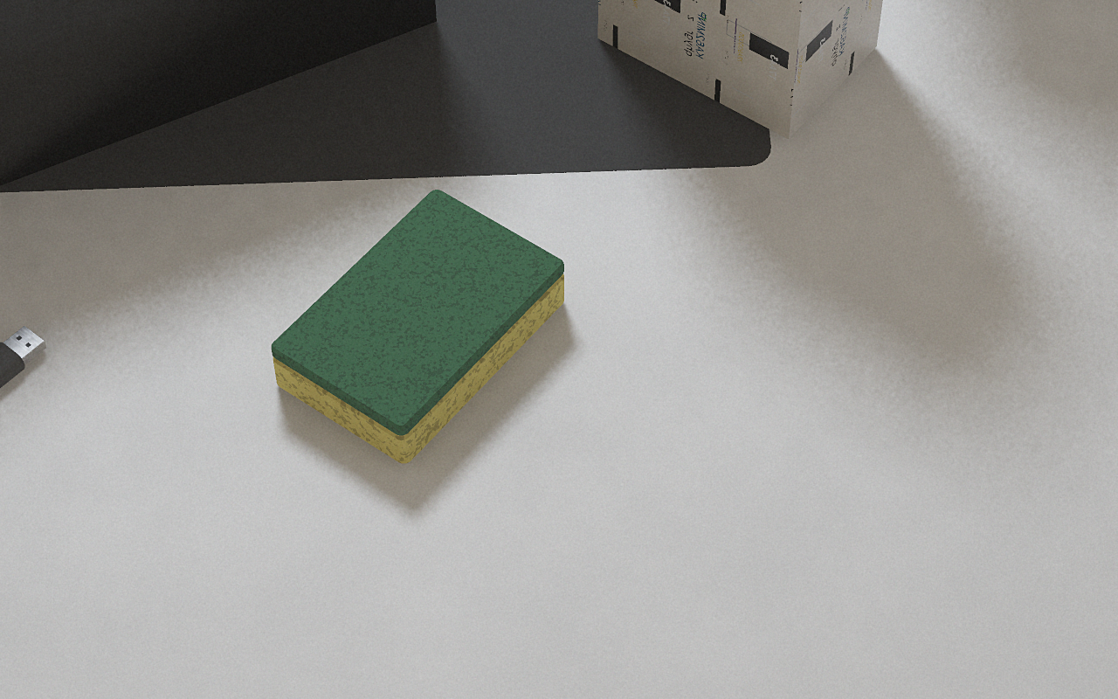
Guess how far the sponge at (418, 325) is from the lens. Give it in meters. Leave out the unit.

0.944

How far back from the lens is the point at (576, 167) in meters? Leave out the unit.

1.027

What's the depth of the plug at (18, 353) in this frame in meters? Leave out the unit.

0.960

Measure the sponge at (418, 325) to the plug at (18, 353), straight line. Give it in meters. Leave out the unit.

0.158

